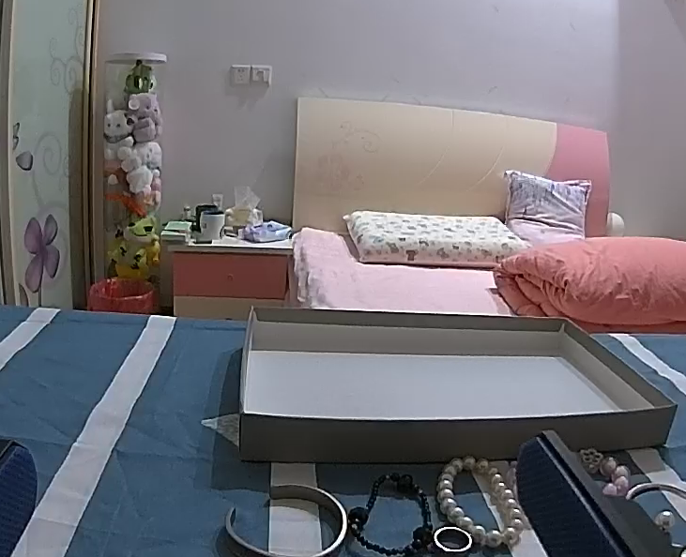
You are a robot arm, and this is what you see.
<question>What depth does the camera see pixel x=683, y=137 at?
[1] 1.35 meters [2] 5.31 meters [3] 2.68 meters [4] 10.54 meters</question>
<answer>[3] 2.68 meters</answer>
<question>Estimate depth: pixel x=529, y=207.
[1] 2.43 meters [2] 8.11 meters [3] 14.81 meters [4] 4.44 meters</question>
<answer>[1] 2.43 meters</answer>
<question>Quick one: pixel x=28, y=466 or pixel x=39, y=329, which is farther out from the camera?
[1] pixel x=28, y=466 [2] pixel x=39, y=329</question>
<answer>[2] pixel x=39, y=329</answer>
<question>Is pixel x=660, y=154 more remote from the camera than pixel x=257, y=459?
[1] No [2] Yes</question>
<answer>[2] Yes</answer>
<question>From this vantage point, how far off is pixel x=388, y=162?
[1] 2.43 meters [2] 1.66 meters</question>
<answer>[1] 2.43 meters</answer>
